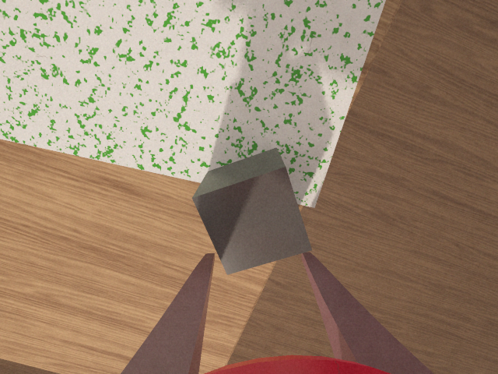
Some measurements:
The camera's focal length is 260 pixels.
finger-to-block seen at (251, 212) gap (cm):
4.5
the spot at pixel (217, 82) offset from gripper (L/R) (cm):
left 2.2
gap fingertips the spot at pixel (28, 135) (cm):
15.3
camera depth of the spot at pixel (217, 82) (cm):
14.1
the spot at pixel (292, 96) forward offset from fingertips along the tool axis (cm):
1.9
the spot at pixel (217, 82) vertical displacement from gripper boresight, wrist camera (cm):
up 9.6
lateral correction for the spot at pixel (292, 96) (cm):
right 1.9
